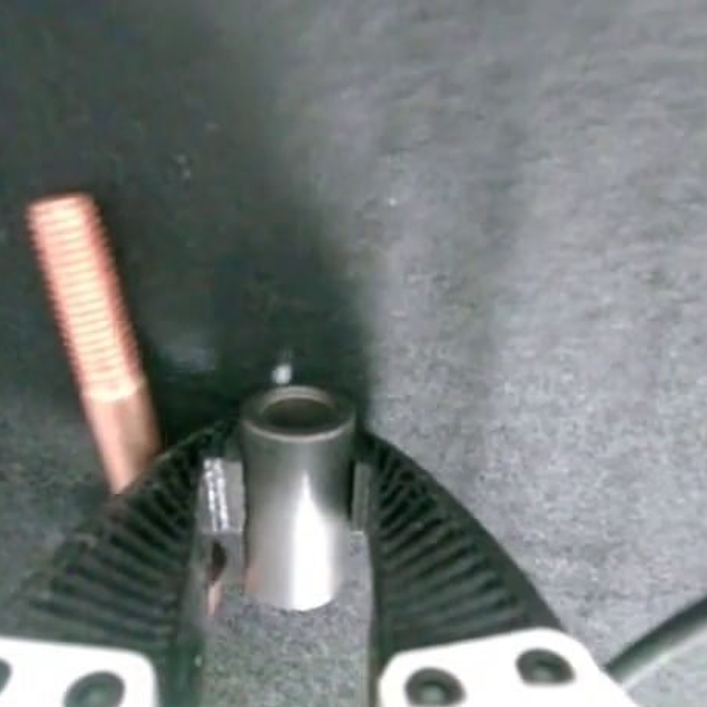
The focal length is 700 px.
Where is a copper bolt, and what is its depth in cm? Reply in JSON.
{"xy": [64, 223], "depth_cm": 11.8}
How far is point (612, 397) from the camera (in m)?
0.129
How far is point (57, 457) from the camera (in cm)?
14.7
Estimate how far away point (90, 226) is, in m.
0.121
